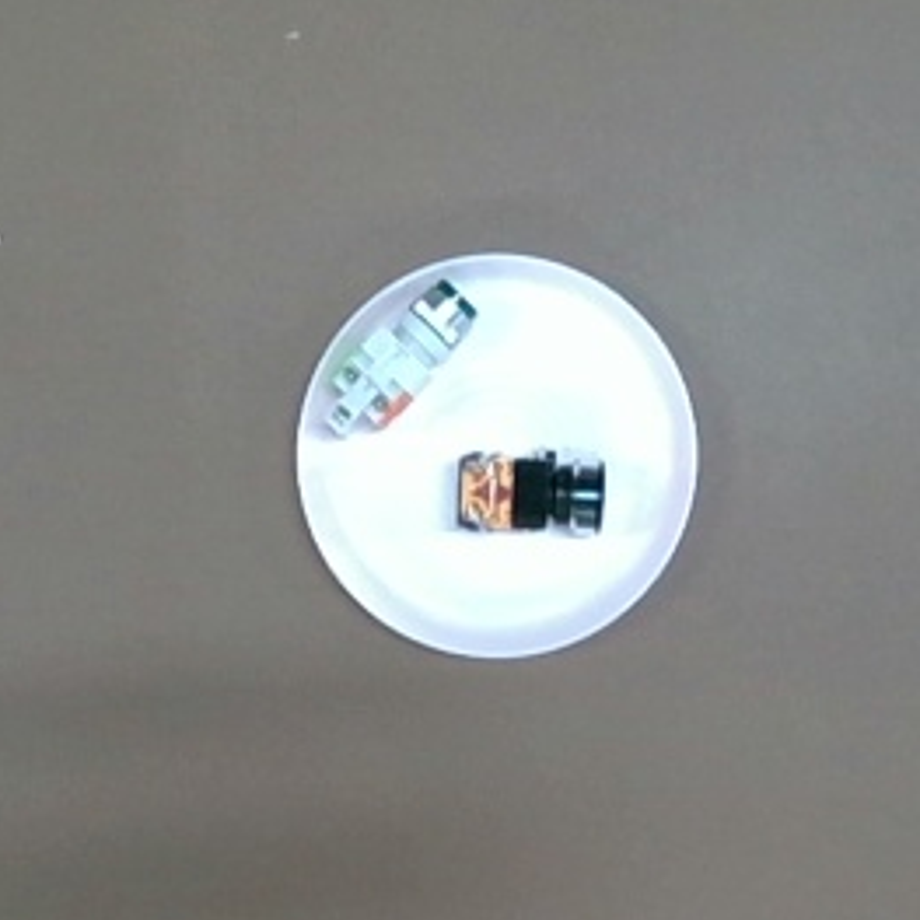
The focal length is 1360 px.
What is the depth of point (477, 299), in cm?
62.6
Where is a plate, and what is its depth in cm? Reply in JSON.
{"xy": [554, 369], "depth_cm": 63.4}
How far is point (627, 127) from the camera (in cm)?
62.0
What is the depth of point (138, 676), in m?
0.66
